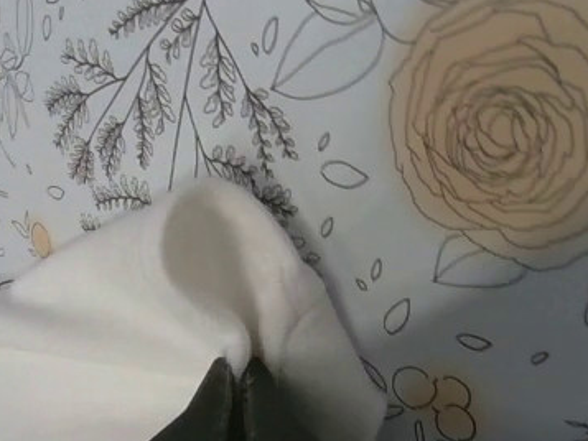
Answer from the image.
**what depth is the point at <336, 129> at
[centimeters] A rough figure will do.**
12

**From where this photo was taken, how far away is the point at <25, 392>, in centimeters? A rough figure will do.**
25

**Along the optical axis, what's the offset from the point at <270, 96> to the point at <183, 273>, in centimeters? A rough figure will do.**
2

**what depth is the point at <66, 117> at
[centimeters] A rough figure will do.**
17

